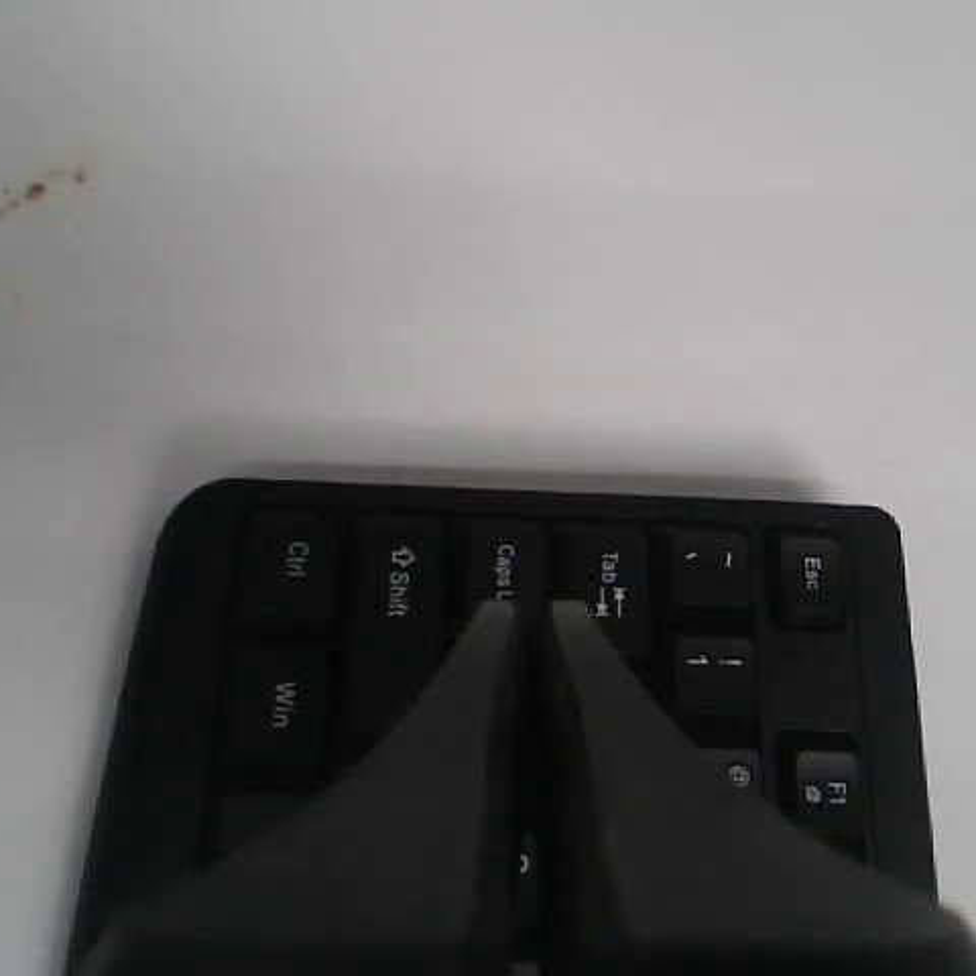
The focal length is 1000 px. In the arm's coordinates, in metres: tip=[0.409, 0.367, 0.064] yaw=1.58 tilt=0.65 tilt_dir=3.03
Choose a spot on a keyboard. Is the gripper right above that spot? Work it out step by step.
Keyboard: pixel (306, 604)
Going straight down, the gripper lands at: (481, 732)
Gap right in the picture ≈ -0.033 m
Gap up in the picture ≈ 0.021 m
Picture right, in the arm's axes = (cos(yaw), sin(yaw)) = (cos(1.58), sin(1.58)) = (-0.009, 1.000)
Picture up, in the arm's axes = (-sin(yaw), cos(yaw)) = (-1.000, -0.009)
Move = gap right * picture right + gap up * picture up = -0.033 * (-0.009, 1.000) + 0.021 * (-1.000, -0.009) = (-0.021, -0.033) m
Goal = tip + move = (0.409, 0.367) + (-0.021, -0.033) = (0.388, 0.334) m
Distance to move = sqrt((-0.021)^2 + (-0.033)^2) = 0.039 m
Lined up (within 0.02 m)? 0.039 >= 0.02, so no
